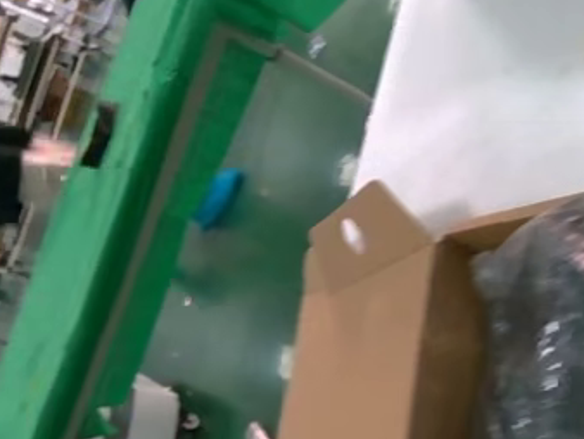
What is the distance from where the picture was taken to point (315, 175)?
2311mm

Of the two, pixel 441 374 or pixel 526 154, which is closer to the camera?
pixel 441 374

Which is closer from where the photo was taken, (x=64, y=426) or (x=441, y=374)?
(x=441, y=374)

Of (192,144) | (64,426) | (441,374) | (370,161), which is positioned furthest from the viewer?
(192,144)

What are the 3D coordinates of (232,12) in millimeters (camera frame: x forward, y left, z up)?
(1312, 108, 386)

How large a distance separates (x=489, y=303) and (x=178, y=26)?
959mm

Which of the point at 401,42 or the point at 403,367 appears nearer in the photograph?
the point at 403,367

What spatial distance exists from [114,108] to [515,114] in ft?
3.832

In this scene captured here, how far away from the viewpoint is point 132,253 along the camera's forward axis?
3.951ft

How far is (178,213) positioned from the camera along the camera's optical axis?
1.685 metres

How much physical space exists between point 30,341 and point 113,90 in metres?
0.555

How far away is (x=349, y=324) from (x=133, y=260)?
840 mm

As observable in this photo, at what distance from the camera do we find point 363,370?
1.293 feet

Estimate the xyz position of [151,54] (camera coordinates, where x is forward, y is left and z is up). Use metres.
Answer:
(1.274, 0.248, 0.295)

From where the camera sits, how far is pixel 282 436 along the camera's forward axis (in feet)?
1.672

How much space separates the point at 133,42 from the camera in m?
1.537

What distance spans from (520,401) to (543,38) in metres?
0.234

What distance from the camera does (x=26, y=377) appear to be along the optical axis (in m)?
1.373

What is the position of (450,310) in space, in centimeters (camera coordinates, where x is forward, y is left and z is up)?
(34.2, -8.2, -4.7)

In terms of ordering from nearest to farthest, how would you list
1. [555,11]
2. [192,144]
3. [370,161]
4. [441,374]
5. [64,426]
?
[441,374]
[555,11]
[370,161]
[64,426]
[192,144]

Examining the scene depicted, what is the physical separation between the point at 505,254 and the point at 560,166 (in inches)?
3.27

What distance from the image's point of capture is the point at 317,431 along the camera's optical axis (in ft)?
1.446

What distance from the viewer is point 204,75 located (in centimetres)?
124.6
